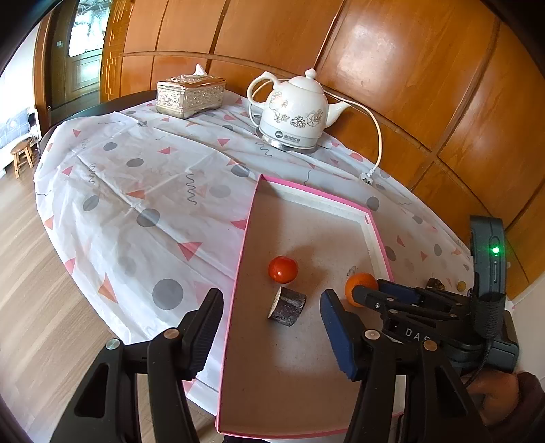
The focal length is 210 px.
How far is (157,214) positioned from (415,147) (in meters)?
0.590

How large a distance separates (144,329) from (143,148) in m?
0.317

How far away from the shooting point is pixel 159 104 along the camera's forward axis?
415mm

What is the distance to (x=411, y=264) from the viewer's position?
12.61 inches

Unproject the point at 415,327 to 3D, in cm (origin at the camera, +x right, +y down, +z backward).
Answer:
(9.7, 6.0, -10.7)

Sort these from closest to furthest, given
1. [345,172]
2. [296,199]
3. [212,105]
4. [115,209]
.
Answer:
[115,209] → [296,199] → [345,172] → [212,105]

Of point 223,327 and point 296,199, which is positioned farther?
point 296,199

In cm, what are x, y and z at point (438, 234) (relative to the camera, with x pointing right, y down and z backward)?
(41.0, -0.7, -38.9)

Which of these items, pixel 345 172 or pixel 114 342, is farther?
pixel 345 172

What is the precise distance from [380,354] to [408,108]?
56.8 cm

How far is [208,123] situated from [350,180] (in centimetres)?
34.3

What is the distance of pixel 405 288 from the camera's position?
187 mm

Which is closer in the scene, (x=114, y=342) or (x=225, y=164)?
(x=114, y=342)

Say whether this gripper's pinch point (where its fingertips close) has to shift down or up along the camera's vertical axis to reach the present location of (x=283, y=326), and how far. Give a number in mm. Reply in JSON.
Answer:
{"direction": "down", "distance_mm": 49}

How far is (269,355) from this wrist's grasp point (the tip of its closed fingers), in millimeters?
76

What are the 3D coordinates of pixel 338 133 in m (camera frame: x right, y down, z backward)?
(0.187, -0.286, -0.505)

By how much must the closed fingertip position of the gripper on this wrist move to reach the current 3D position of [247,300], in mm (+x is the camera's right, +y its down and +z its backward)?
(-21, 25, -61)

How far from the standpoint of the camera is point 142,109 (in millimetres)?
433

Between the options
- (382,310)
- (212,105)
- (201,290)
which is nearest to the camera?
(382,310)

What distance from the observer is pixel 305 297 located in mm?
179

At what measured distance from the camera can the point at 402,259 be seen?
315 mm

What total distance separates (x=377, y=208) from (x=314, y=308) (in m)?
0.278

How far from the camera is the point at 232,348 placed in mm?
157

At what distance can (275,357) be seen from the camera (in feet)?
0.534

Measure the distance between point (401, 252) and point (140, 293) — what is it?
39.9cm

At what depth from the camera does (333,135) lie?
20.25 inches

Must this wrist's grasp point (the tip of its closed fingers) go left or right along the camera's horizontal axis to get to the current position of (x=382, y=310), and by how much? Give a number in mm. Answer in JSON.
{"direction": "right", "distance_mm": 95}
